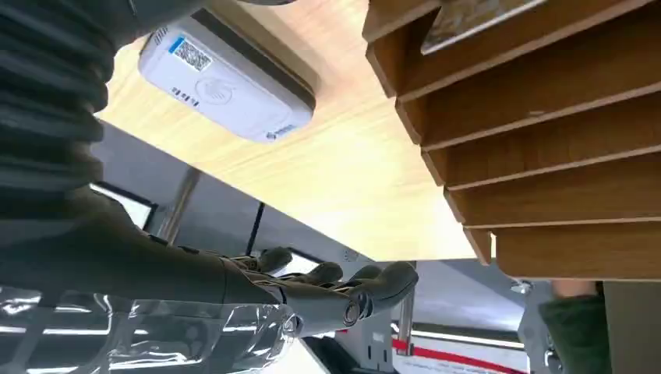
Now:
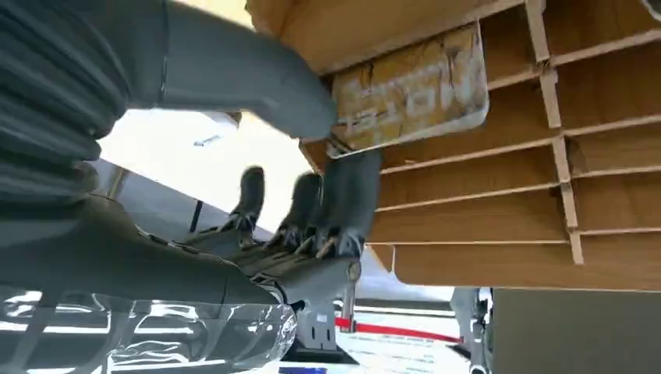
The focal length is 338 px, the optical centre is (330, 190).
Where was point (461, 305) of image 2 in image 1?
[531, 336]
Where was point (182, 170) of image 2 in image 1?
[250, 170]
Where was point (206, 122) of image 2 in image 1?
[282, 109]
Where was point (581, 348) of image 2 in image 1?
out of view
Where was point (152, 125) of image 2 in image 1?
[228, 116]
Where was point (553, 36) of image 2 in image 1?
out of view
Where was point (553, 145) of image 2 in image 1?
out of view
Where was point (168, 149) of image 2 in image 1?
[239, 146]
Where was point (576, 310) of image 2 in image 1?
out of view
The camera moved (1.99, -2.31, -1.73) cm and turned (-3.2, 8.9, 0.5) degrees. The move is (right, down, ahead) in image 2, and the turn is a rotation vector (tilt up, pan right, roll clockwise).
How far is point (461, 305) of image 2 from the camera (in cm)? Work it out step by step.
Same point in image 1: (531, 336)
Lens distortion: small
Without the rotation = (531, 336) rotated by (3.2, -8.9, -0.5) degrees = (463, 303)
Parallax in x = 463 - 461 = 2 px, too small to triangulate
Depth by eye: about 329.5 cm
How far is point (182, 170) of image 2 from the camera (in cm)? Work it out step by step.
Same point in image 1: (250, 170)
Lens distortion: small
Without the rotation = (250, 170) rotated by (3.2, -8.9, -0.5) degrees = (191, 150)
Parallax in y = 150 - 170 = -20 px
Pixels from centre = 150 - 190 = -40 px
Depth = (focal length * move down - pixels from centre * move ahead) / parallax = (338 * (-2.31) - (-40) * (-1.73)) / (-20) = (-780.78 - 69.2) / (-20) = -849.98 / (-20) = 42.5 cm
